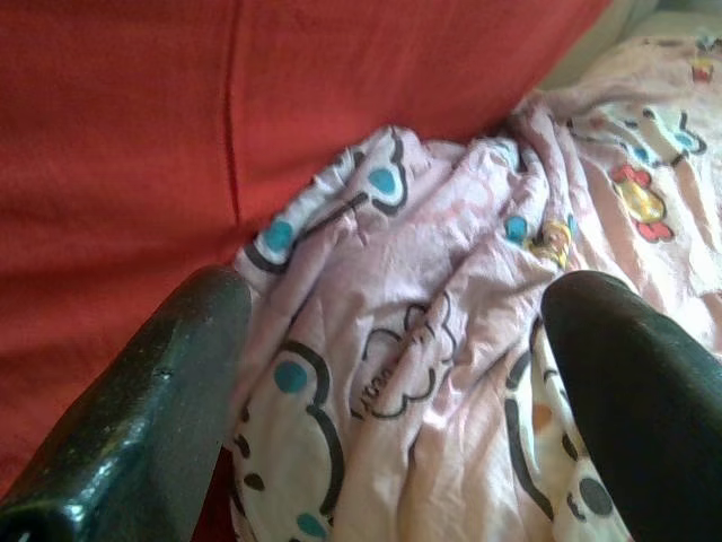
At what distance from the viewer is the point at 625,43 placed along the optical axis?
3.111 feet

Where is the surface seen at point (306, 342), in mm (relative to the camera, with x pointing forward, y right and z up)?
(347, -43, -55)

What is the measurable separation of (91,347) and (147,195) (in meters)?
0.099

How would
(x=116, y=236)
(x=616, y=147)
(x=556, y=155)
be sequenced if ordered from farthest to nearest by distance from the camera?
(x=616, y=147), (x=556, y=155), (x=116, y=236)

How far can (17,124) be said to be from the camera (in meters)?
0.135

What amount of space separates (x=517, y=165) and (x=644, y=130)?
0.947ft

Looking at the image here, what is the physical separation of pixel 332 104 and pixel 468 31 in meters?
0.152

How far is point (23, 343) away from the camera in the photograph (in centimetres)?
19.2

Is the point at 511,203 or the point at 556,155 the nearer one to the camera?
the point at 511,203

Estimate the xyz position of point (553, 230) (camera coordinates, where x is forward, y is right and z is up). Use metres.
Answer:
(0.433, 0.182, 0.038)

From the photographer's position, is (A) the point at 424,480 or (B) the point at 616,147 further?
(B) the point at 616,147

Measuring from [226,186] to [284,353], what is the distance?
158 mm

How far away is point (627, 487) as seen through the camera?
2.88 inches

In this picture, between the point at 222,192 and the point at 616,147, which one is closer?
the point at 222,192

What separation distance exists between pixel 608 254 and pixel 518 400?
0.217m

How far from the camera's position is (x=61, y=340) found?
21.2cm

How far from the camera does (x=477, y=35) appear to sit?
380mm

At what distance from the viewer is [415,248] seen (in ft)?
1.205

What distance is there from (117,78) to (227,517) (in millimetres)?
440

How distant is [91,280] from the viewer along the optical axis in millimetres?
201

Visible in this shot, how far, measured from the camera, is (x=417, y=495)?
315 millimetres

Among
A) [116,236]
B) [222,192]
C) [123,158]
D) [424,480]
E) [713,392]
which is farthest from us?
[424,480]

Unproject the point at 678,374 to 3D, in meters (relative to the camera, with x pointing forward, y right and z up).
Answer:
(0.064, 0.045, -0.015)
